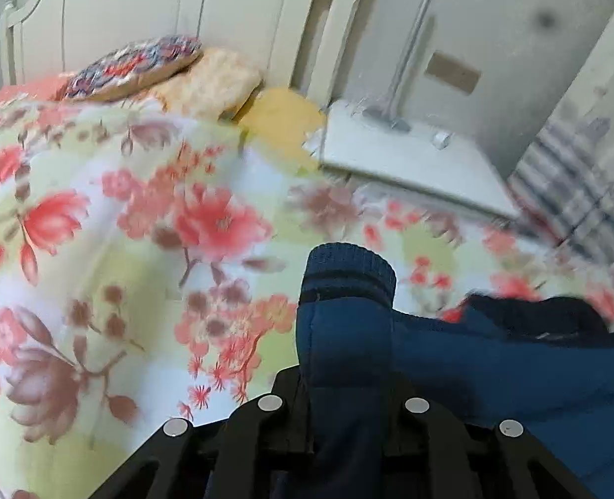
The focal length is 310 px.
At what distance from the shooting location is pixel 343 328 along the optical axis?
0.283 feet

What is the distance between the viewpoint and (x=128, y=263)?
173mm

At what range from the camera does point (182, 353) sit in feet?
0.548

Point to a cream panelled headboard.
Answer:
[221, 7]

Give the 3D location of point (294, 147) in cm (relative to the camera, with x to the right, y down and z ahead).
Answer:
(-3.2, -22.8, 66.4)

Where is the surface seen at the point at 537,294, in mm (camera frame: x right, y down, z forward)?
(248, 46, 262)

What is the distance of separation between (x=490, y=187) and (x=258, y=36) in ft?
2.605

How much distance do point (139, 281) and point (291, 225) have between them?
0.436 ft

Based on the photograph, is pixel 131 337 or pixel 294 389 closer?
pixel 294 389

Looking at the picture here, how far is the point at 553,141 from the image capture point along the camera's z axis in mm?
610

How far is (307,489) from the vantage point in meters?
0.061

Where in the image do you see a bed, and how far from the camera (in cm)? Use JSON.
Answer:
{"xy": [92, 250], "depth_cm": 16.0}

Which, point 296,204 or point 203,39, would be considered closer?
point 296,204

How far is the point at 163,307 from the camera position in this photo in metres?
0.176

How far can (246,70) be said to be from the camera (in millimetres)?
736

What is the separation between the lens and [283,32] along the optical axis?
727 mm

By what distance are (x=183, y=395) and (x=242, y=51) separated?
939 millimetres

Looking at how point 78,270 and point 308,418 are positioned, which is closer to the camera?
point 308,418

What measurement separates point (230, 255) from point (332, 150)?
1.677 ft
